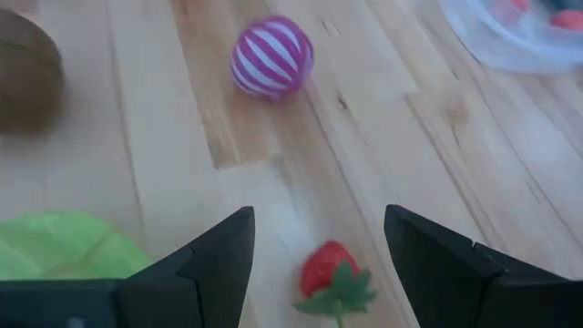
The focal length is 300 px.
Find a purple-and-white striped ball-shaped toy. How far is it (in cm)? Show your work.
Position in the image: (271, 59)
Opposite edges: (250, 93), (294, 23)
Apparent size = sqrt((294 - 250)^2 + (93 - 23)^2) = 83 px
Real size: about 4.9 cm
Distance = focal length * real size / apparent size = 300 * 4.9 / 83 = 17.7 cm
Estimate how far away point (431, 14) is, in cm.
29.3
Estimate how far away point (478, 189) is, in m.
0.212
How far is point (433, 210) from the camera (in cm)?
19.7
